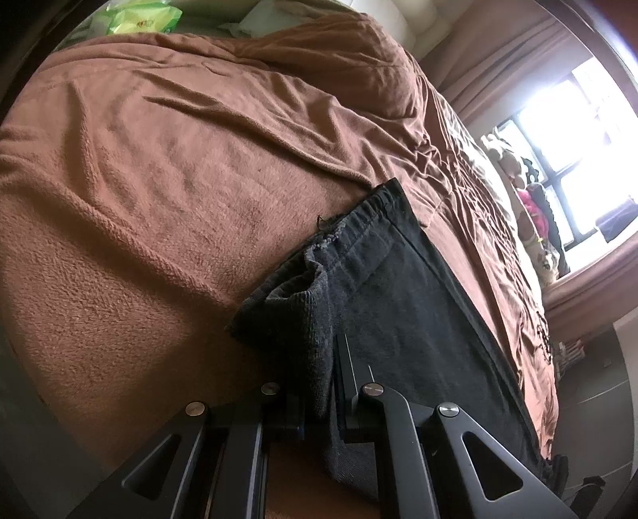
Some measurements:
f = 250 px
Query: How far does the camera sit from the spot at pixel x=247, y=322 (inches)? Roughly is fine.
Result: 4
Query: Could you tell me how far apart the spot at pixel x=179, y=270 and the spot at pixel x=463, y=256 really are (inches)? Roughly is fine.
Result: 15
Query: From the camera's point of view, which is nearer: the spot at pixel x=179, y=270 or the spot at pixel x=490, y=122?
Result: spot at pixel x=179, y=270
Query: How far is the spot at pixel x=463, y=256 from me, looking through this camera (inches)? Roughly is fine.
Result: 13
Query: Based on this photo, what's the distance between the spot at pixel x=247, y=322 and the spot at pixel x=473, y=179 (inches)? Roughly is fine.
Result: 36
Query: distance camera the spot at pixel x=449, y=104
In inches, please. Roughly is fine.
Result: 40
Query: Need the farther of the spot at pixel x=142, y=416 and the spot at pixel x=473, y=179 from the camera.
Result: spot at pixel x=473, y=179
